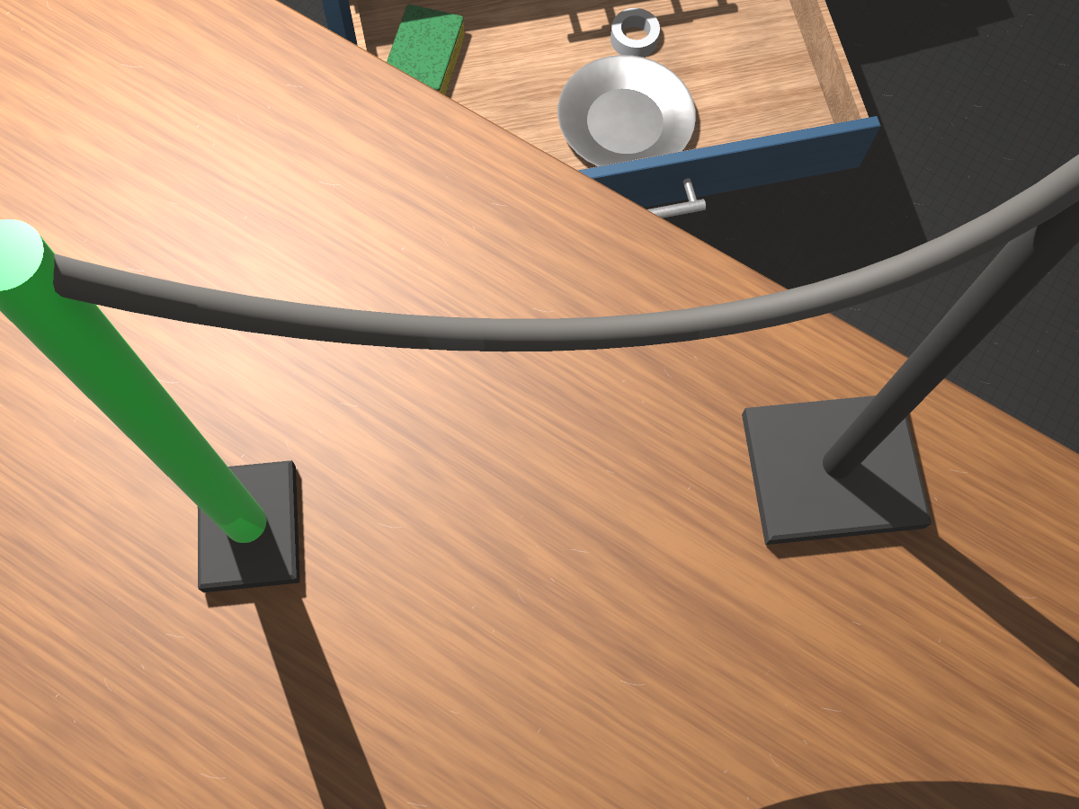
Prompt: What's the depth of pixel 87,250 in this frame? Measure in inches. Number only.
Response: 26.9

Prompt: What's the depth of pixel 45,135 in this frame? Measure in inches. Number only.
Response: 28.0

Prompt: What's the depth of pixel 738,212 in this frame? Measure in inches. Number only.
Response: 55.7

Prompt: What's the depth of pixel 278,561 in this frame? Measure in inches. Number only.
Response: 23.9

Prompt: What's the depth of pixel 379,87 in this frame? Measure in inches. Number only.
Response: 28.7

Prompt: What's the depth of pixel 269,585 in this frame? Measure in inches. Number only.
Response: 24.2

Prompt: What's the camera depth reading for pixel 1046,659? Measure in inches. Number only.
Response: 24.1

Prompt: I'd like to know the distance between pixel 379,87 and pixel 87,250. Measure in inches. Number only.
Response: 8.2

